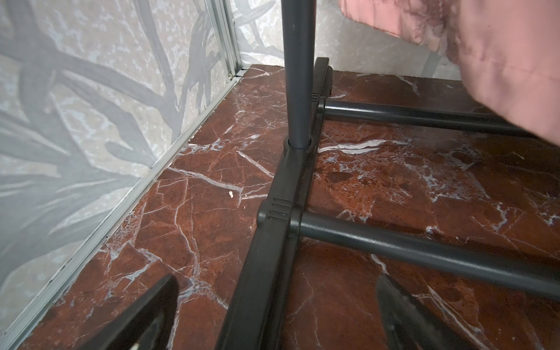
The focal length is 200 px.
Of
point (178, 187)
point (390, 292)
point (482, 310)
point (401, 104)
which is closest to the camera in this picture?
point (390, 292)

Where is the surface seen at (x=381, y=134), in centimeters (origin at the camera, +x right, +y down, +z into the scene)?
(13.2, -4.8, 25.4)

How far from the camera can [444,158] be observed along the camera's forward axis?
0.224 metres

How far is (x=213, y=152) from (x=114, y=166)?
0.138m

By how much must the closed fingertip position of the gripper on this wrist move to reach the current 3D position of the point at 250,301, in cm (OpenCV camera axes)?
(-1.7, 2.2, 2.5)

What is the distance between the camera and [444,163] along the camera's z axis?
0.220 metres

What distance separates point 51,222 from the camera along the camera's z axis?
21.6 centimetres

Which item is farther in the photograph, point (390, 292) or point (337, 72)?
point (337, 72)

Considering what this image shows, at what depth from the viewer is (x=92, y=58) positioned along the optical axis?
223 millimetres

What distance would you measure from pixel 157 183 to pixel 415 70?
45.1 centimetres

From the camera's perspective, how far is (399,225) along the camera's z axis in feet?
0.596

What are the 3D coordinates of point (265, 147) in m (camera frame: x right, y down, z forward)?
(-0.017, -0.032, 0.256)

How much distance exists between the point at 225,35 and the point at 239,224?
1.232 ft

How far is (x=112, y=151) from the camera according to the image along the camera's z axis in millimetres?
260

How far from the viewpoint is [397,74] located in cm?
34.2

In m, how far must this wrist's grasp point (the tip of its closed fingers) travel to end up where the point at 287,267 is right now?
0.048

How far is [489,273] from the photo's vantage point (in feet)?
0.429

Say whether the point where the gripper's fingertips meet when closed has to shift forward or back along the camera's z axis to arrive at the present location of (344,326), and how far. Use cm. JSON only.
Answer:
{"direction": "forward", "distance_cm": 4.4}

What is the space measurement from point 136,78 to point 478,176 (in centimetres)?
43.1

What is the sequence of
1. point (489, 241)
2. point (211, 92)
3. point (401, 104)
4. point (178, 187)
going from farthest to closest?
1. point (211, 92)
2. point (401, 104)
3. point (178, 187)
4. point (489, 241)

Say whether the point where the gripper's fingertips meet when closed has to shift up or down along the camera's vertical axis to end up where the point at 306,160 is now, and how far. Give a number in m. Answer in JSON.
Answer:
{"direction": "up", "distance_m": 0.063}

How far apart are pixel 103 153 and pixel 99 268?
0.141 m

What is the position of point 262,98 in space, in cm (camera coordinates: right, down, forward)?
(-2.7, -11.8, 32.7)

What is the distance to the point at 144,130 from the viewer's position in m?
0.295

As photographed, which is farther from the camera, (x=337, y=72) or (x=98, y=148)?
(x=337, y=72)

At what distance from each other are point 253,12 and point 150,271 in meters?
0.425

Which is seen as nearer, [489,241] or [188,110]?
[489,241]
